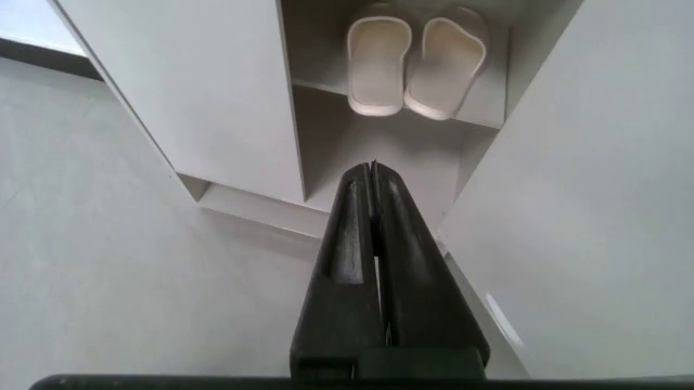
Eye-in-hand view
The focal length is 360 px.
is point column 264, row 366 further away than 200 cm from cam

No

